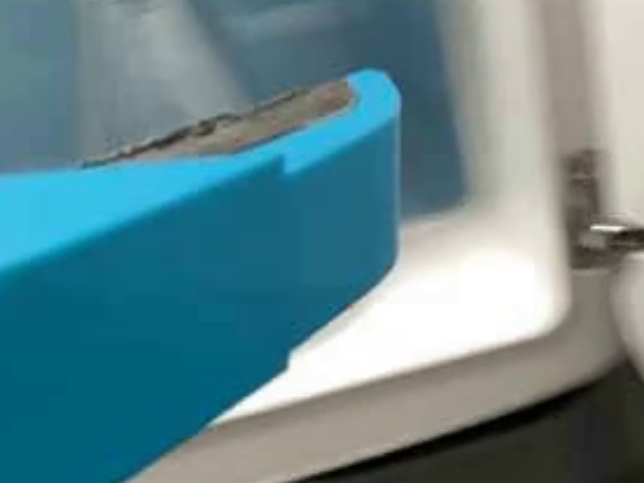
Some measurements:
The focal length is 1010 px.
3D dist the spot at (x=24, y=1) to the flask at (x=134, y=17):
4.3 centimetres
Euclidean the spot at (x=376, y=297)–the spot at (x=472, y=348):
4.5 centimetres
proximity winner the spot at (x=376, y=297) vs the spot at (x=24, y=1):
the spot at (x=376, y=297)
the spot at (x=162, y=22) or the spot at (x=558, y=246) farther away:
the spot at (x=162, y=22)
distance camera to the spot at (x=470, y=351):
27.9 centimetres
viewer distance to the flask at (x=134, y=17):
43.1 centimetres
